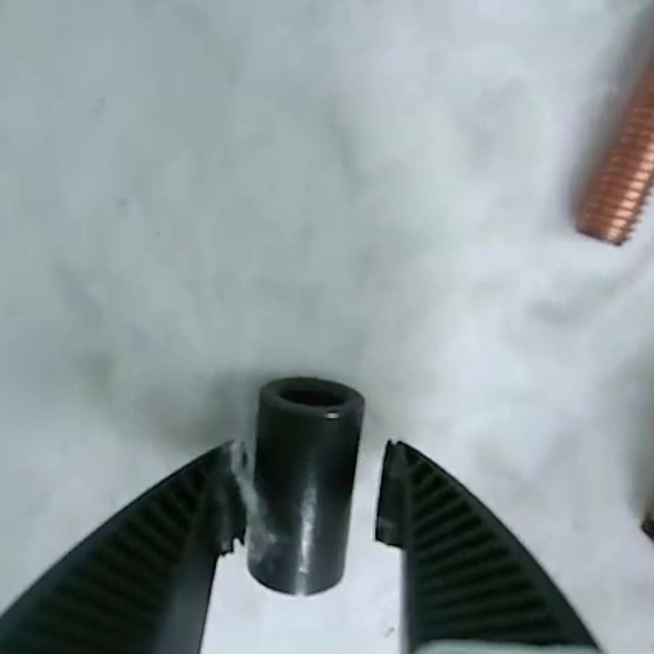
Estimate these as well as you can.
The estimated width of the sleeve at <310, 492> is 0.7 inches.
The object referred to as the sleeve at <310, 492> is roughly 1.6 inches long.
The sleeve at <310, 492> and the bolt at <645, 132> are 3.1 inches apart.
